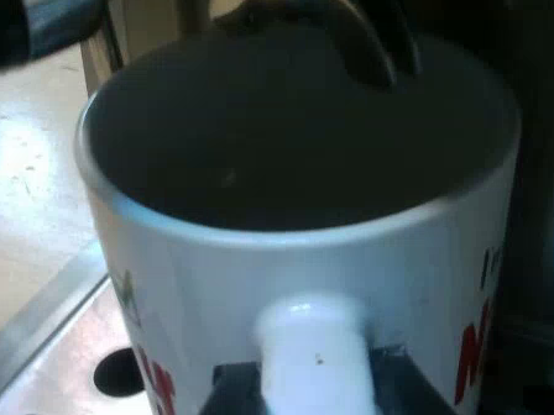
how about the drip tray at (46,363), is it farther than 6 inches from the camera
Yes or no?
yes

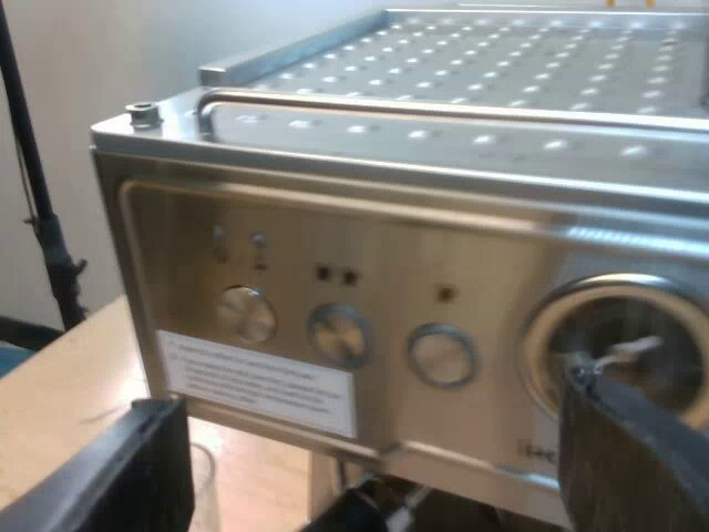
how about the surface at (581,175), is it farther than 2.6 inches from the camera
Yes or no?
yes

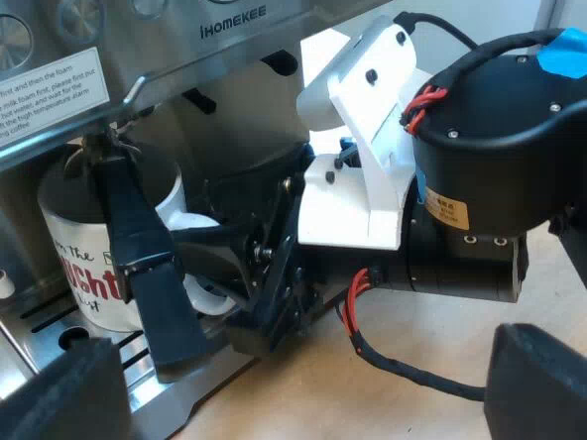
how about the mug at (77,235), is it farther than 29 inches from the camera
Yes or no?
no

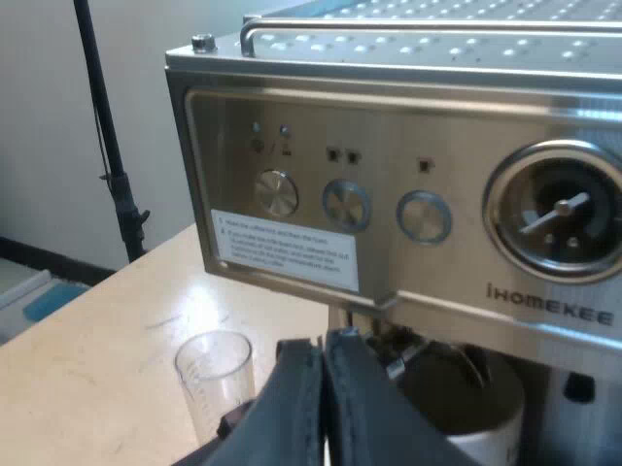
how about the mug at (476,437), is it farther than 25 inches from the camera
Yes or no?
no

